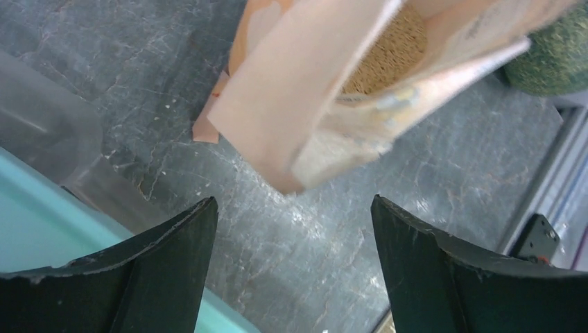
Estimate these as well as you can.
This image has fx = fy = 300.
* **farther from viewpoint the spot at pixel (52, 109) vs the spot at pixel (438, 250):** The spot at pixel (52, 109)
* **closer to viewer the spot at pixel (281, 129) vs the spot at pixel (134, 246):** The spot at pixel (134, 246)
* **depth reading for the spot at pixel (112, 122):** 23.5 centimetres
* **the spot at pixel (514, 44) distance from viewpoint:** 11.1 centimetres
